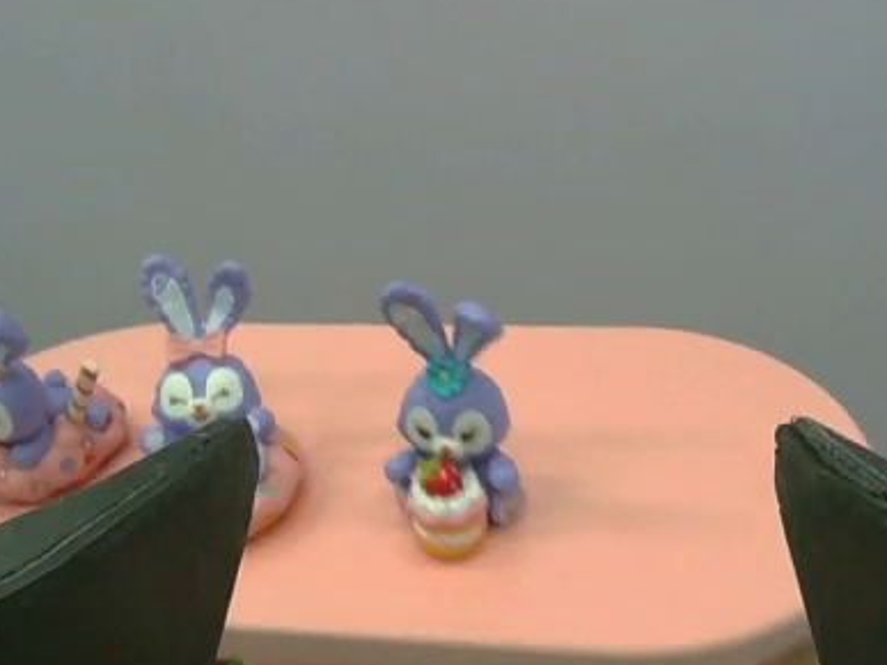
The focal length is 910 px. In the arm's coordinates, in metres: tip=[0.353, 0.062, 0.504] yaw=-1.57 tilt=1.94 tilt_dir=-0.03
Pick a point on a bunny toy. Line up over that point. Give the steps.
Bunny toy: at (12, 411)
Spot straight below the gripper: below the image
Error right in the image ≈ -0.188 m
Error up in the image ≈ 0.143 m
Image right, in the arm's axes = (cos(yaw), sin(yaw)) = (cos(-1.57), sin(-1.57)) = (0.001, -1.000)
Image up, in the arm's axes = (-sin(yaw), cos(yaw)) = (1.000, 0.001)
Move = error right × image right + error up × image up = -0.188 × (0.001, -1.000) + 0.143 × (1.000, 0.001) = (0.143, 0.188) m
New position = tip + move = (0.353, 0.062) + (0.143, 0.188) = (0.496, 0.250) m
Length of the move = √(0.143² + 0.188²) = 0.236 m
Lined up before the move (within 0.02 m)? 0.236 ≥ 0.02, so no
